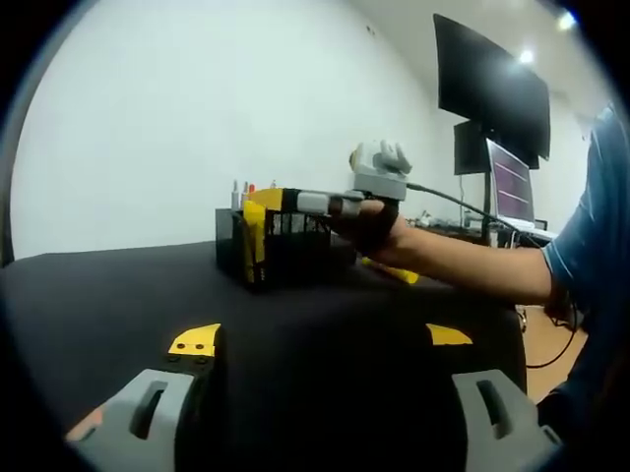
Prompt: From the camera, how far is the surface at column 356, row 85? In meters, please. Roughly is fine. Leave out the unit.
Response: 0.89

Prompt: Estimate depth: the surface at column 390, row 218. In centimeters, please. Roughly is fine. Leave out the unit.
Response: 22

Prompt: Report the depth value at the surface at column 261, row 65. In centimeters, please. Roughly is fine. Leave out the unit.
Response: 54

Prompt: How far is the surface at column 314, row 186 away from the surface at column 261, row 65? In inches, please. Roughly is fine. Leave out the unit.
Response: 21

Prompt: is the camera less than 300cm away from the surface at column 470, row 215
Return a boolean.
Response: true

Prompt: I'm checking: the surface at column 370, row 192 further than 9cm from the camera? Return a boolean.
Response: true

